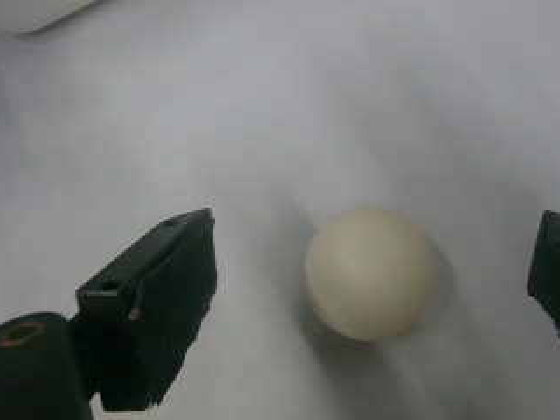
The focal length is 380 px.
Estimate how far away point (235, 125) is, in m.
0.16
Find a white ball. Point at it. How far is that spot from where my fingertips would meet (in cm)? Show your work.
Where the fingertips would meet: pixel (363, 231), depth: about 11.2 cm
White ball: pixel (368, 266), depth: about 10.1 cm
Forward = object depth - fingertip depth = 10.1 - 11.2 = -1.1 cm
Right of the fingertips: about 0.0 cm
Down from the fingertips: about 0.9 cm
Distance = sqrt(forward^2 + right^2 + down^2) = sqrt((-1.1)^2 + 0.0^2 + 0.9^2) = 1.4 cm
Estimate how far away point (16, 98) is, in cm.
16.4
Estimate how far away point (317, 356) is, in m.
0.13
